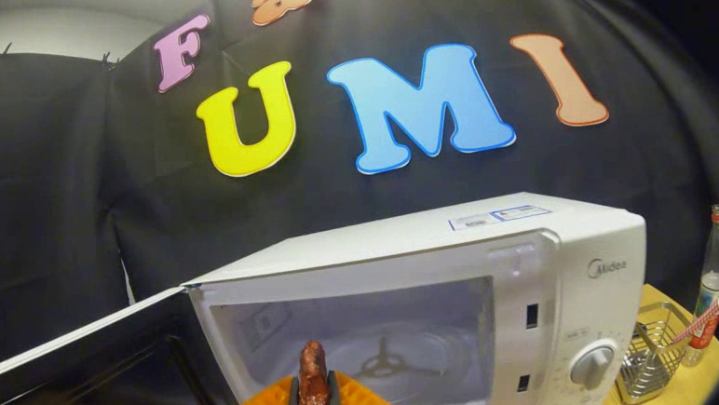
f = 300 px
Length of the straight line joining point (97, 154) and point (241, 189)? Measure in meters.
around 0.680 meters
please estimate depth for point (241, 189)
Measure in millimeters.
around 711 millimeters
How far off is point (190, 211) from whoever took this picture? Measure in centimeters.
around 74.9 centimeters
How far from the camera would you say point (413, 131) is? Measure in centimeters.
around 60.5 centimeters
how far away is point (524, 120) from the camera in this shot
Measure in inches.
around 21.5 inches
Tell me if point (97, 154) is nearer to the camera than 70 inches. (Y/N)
Y
